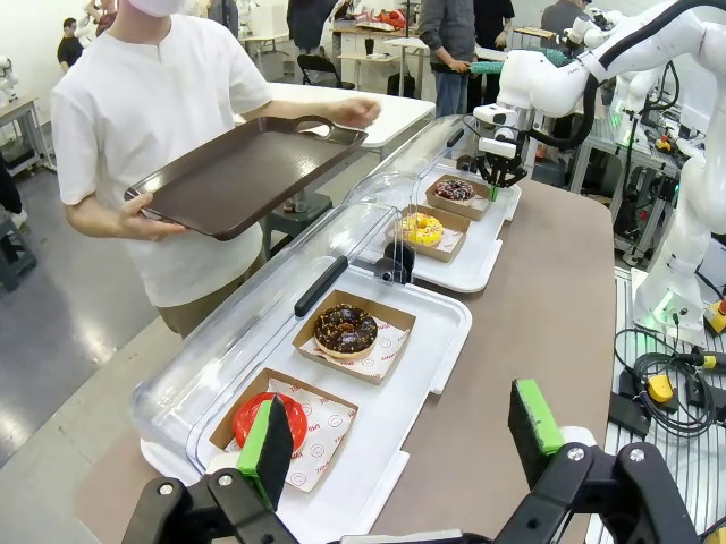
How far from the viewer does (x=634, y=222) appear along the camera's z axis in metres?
2.214

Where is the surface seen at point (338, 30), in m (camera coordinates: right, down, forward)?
(-0.224, -2.333, 3.385)

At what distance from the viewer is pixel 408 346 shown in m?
0.599

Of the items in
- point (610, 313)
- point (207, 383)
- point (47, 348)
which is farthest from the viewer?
point (47, 348)

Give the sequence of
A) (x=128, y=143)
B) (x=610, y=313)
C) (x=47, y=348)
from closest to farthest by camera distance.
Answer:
(x=128, y=143) < (x=610, y=313) < (x=47, y=348)

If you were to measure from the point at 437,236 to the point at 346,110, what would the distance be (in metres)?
0.297

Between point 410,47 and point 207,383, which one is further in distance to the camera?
point 410,47

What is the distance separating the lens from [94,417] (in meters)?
1.362

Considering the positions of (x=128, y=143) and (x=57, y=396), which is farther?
(x=57, y=396)

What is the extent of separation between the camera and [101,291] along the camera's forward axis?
1918mm

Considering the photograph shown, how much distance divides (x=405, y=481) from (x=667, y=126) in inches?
105.43

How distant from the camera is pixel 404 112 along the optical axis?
4.729 ft

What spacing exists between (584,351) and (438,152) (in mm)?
422

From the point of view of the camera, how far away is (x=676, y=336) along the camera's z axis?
30.82 inches

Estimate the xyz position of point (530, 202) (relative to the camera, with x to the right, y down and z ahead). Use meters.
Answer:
(0.414, -0.187, 0.946)

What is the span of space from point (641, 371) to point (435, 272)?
20.07 inches

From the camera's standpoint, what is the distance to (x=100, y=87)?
47.1cm

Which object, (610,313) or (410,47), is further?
(410,47)

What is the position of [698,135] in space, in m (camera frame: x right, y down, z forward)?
(1.947, -0.827, 1.705)

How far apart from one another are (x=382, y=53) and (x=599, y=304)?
3.342 meters

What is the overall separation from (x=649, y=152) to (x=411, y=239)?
1.904 meters

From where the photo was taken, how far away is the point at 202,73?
609mm

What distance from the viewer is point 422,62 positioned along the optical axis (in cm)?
306.2
